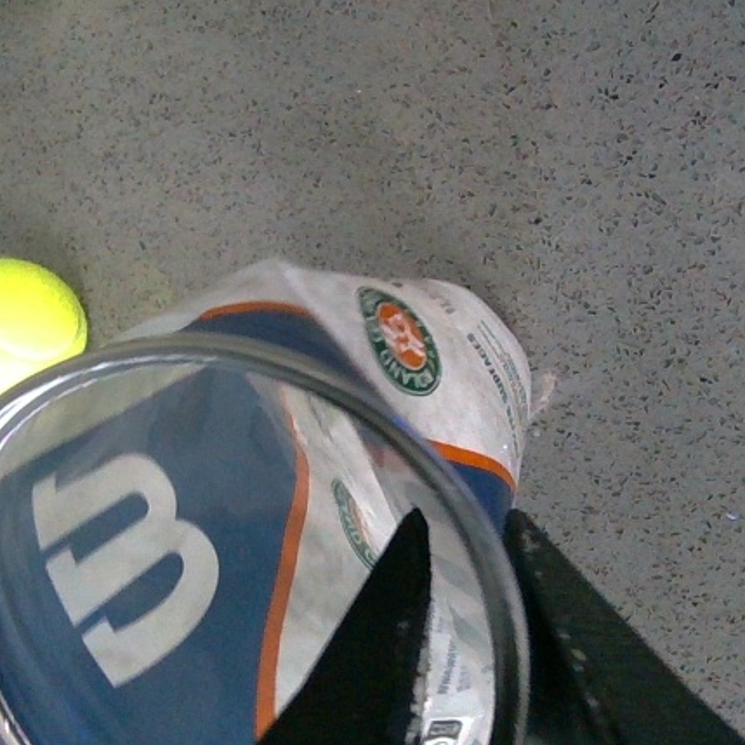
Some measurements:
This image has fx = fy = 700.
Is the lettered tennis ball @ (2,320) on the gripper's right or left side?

Hmm, left.

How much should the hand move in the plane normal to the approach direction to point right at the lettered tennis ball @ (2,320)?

Move the gripper 178mm left and 54mm down.

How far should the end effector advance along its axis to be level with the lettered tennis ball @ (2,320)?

200mm from the fingertips.

